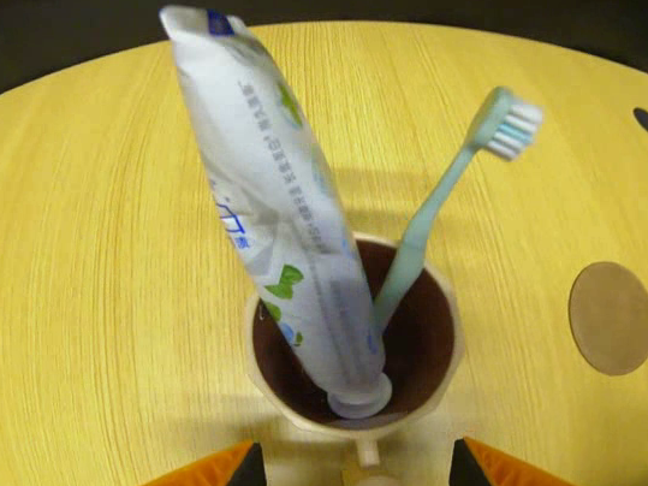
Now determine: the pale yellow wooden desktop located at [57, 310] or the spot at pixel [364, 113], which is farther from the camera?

the spot at pixel [364, 113]

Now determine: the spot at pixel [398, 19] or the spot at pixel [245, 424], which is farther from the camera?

the spot at pixel [398, 19]

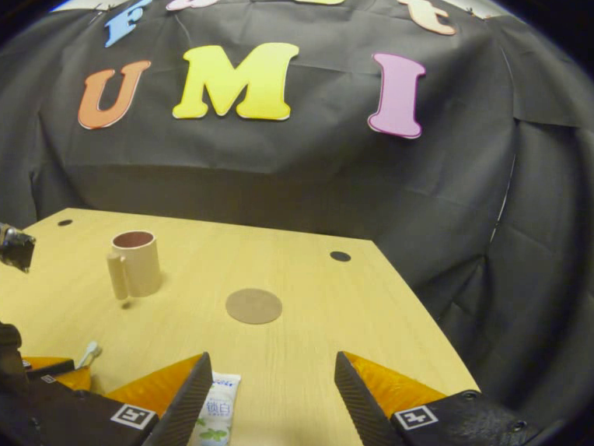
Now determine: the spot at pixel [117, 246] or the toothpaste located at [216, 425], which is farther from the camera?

the spot at pixel [117, 246]

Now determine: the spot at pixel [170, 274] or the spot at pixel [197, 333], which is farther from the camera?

the spot at pixel [170, 274]

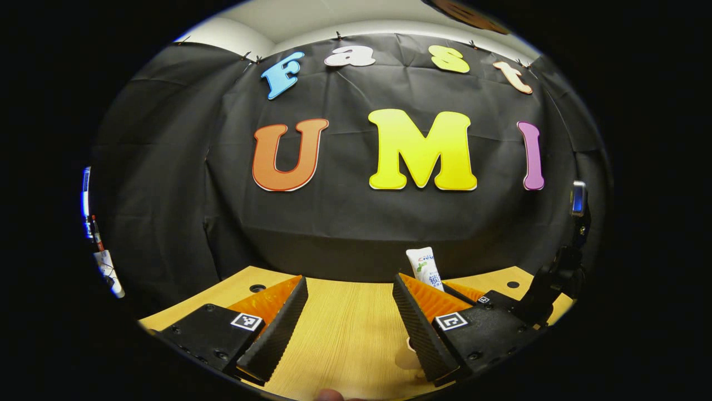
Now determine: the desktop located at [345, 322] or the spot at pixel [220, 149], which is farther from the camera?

the spot at pixel [220, 149]

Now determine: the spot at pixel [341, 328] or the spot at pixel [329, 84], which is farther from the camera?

the spot at pixel [329, 84]

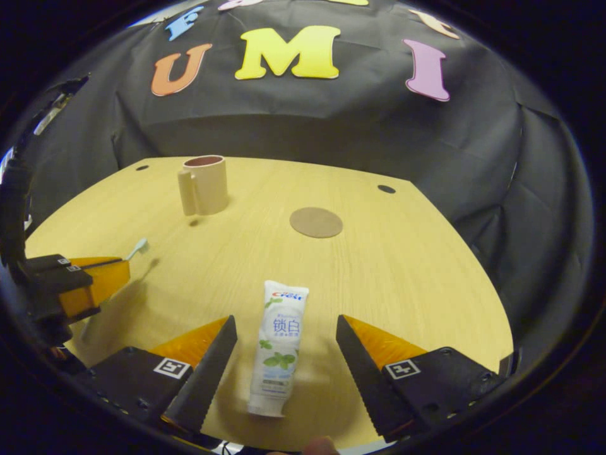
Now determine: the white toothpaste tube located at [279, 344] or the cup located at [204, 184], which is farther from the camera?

the cup

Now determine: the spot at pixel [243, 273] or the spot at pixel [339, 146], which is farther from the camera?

the spot at pixel [339, 146]

